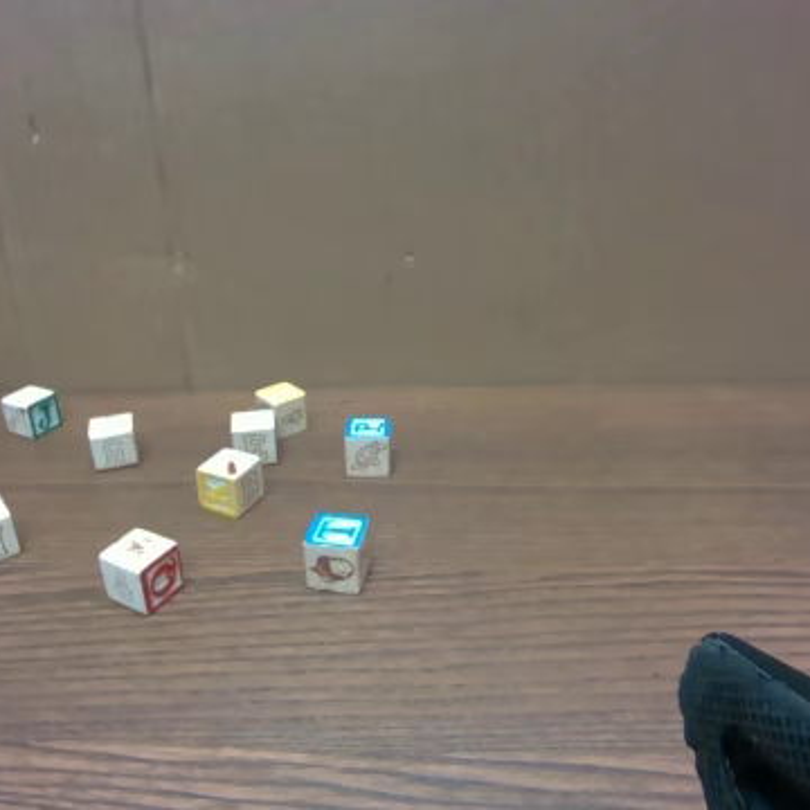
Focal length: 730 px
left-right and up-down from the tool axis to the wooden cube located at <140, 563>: Left 0.102 m and down 0.161 m.
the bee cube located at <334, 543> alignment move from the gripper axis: Left 0.002 m and down 0.155 m.
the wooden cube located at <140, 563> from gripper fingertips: 0.303 m.
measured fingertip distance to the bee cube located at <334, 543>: 0.292 m.
